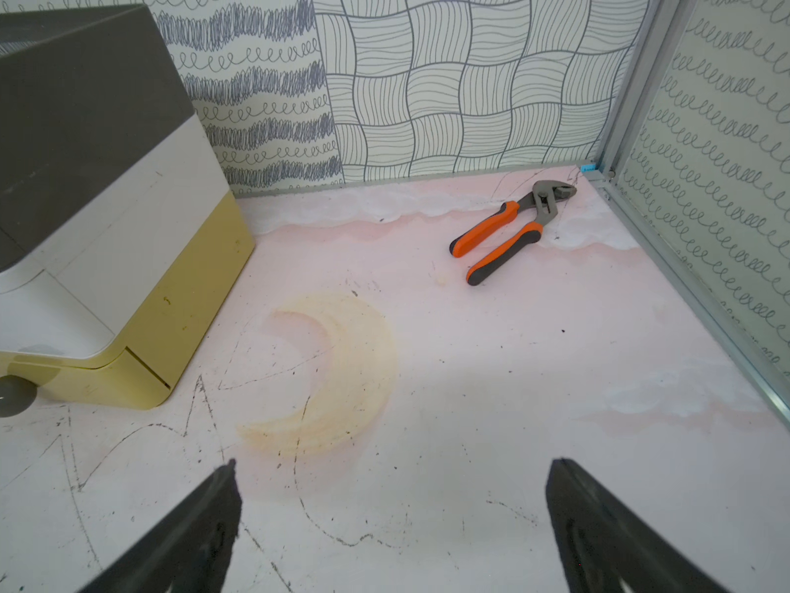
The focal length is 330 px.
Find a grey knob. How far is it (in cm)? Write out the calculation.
Position in the image: (9, 394)
Opposite edges: (2, 376), (13, 415)
Apparent span = √((13 - 2)² + (415 - 376)²) = 41 px
Actual span ≈ 2.8 cm
Depth = focal length · actual span / apparent span = 330 · 2.8 / 41 = 22.5 cm
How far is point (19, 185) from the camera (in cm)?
17.1
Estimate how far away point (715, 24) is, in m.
0.338
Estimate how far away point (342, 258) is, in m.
0.377
